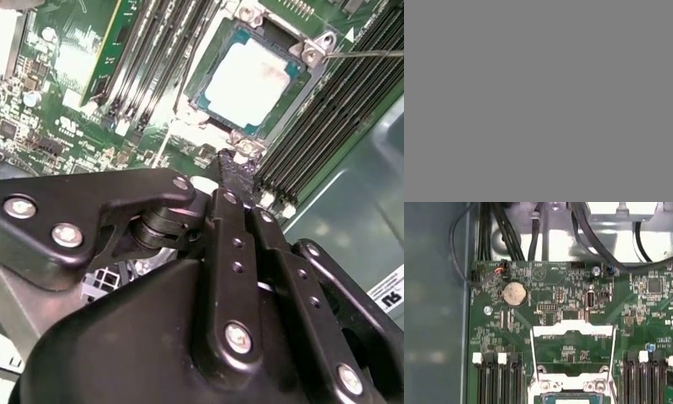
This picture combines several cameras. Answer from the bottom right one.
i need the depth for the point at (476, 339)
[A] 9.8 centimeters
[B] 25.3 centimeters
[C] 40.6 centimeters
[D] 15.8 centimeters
B

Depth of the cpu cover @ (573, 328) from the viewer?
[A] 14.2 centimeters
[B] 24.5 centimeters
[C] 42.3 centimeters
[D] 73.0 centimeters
B

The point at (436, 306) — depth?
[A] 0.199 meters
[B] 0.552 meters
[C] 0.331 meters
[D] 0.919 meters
A

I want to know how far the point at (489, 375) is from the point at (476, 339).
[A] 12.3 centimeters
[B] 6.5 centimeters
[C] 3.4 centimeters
C

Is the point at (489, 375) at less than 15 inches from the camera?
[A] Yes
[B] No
A

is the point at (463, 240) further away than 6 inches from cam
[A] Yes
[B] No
A

